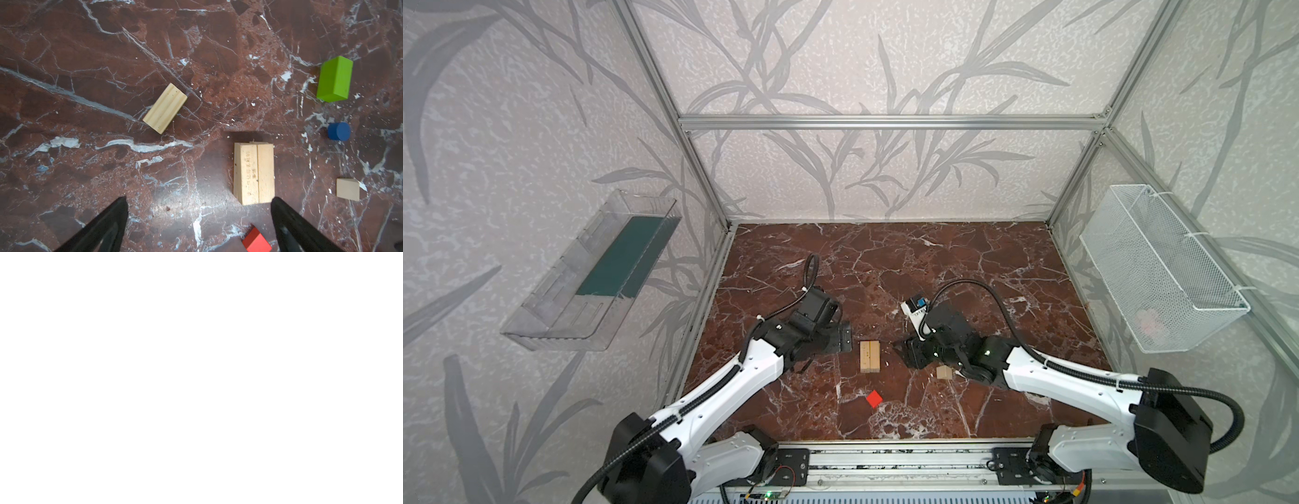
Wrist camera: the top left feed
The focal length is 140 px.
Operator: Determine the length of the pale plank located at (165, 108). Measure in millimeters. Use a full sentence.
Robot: Judging from the image, the pale plank located at (165, 108) is about 60 millimeters long.
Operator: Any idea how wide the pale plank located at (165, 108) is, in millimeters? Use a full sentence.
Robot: The breadth of the pale plank located at (165, 108) is about 31 millimeters.
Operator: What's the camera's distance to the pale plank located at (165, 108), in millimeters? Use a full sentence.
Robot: Looking through the camera, the pale plank located at (165, 108) is about 189 millimeters away.
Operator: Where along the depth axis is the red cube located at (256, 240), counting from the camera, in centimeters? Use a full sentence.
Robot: Relative to the camera, the red cube located at (256, 240) sits at a depth of 20.6 centimeters.
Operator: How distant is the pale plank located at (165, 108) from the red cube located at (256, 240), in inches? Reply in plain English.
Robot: Straight-line distance, the red cube located at (256, 240) to the pale plank located at (165, 108): 8.7 inches.
